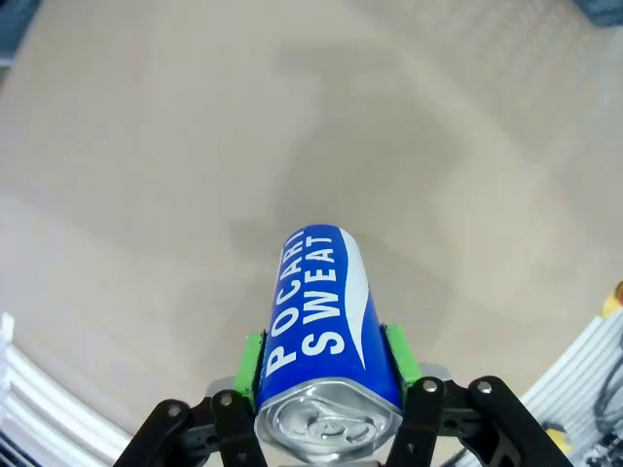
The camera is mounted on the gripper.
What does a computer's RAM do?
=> Temporarily stores data in use
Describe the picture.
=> Seen from a wrist or hand-held camera, a black gripper with green pads holds a blue Pocari Sweat can over a beige surface with soft shadows on it.
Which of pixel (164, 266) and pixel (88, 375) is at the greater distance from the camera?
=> The farther one is pixel (88, 375).
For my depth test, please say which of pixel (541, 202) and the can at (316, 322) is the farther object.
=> Pixel (541, 202).
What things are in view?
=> A blue and silver drink can, a black gripper with green pads, a plain beige surface, and some white ridged objects near the lower corners.
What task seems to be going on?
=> A gripper is holding a drink can above a beige surface, perhaps to move it somewhere.
